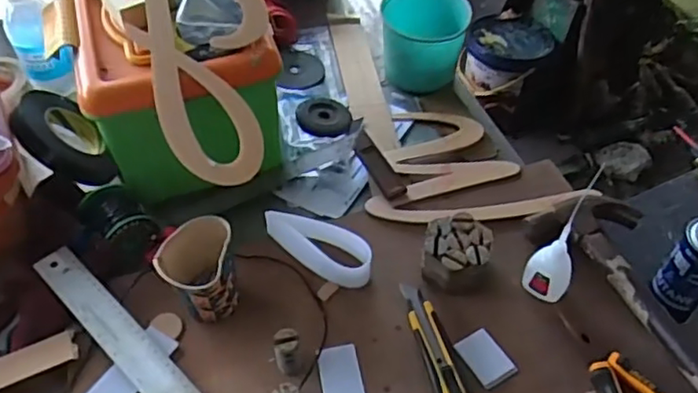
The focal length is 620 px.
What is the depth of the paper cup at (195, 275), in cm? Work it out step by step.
Endpoints: (201, 215), (202, 322)
Actual size: about 10.7 cm
Size in the image = sqrt((202 - 201)^2 + (322 - 215)^2) = 107 px
Depth = focal length * actual size / size in the image = 620 * 10.7 / 107 = 62.0 cm
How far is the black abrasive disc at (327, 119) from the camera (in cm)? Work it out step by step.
Endpoints: (295, 117), (352, 117)
Actual size: about 7.8 cm
Size in the image = 352 - 295 = 57 px
Depth = focal length * actual size / size in the image = 620 * 7.8 / 57 = 84.8 cm
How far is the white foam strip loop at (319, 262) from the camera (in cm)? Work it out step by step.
Endpoints: (266, 226), (371, 268)
Actual size: about 12.4 cm
Size in the image = sqrt((371 - 266)^2 + (268 - 226)^2) = 113 px
Depth = focal length * actual size / size in the image = 620 * 12.4 / 113 = 68.0 cm
